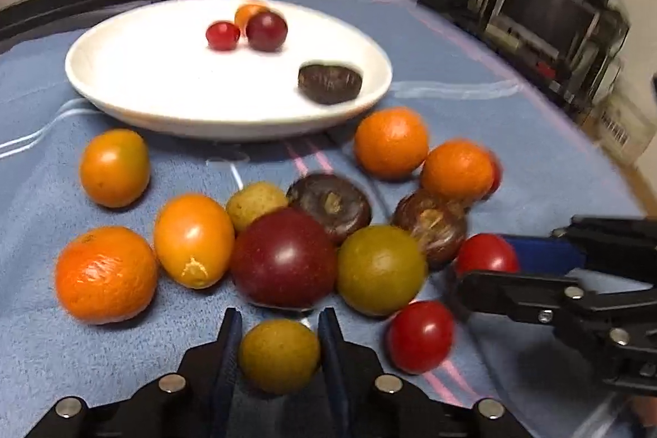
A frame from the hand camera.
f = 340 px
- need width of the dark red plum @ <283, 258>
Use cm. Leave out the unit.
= 3.9
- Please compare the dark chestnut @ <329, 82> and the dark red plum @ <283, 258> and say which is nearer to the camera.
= dark red plum
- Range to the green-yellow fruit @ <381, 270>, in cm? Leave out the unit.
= 12.4
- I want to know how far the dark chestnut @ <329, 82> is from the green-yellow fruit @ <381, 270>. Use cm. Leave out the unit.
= 14.8
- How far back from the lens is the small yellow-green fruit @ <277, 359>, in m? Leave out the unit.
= 0.101
